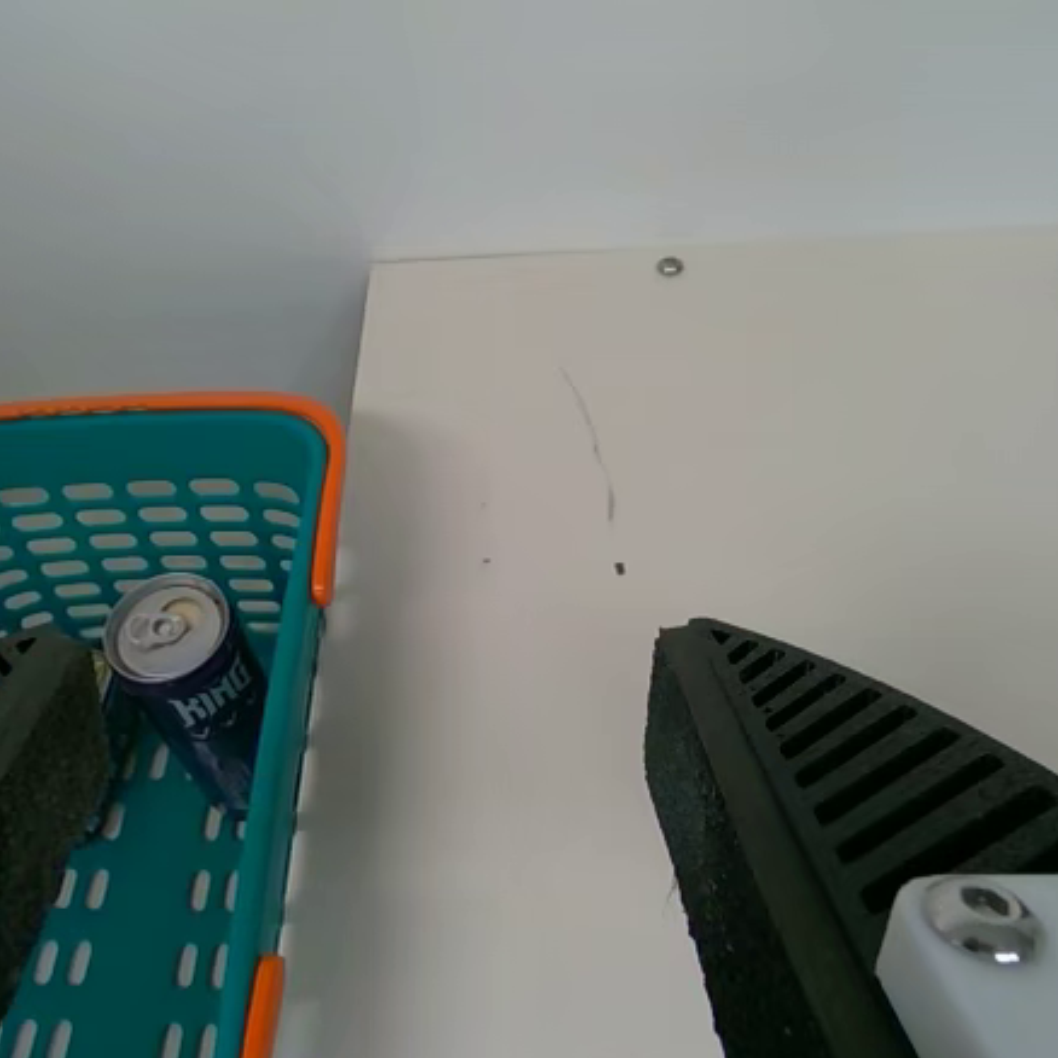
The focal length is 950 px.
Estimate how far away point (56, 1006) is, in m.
0.465
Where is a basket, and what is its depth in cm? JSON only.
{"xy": [298, 725], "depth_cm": 34.1}
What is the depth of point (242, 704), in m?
0.418
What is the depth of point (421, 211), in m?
0.526
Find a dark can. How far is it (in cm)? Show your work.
Pixel: (201, 689)
Endpoints: (157, 728), (249, 650)
Apparent size = √((249 - 157)² + (728 - 650)²) = 121 px
Actual size ≈ 5.3 cm
Depth = focal length × actual size / apparent size = 950 × 5.3 / 121 = 41.6 cm
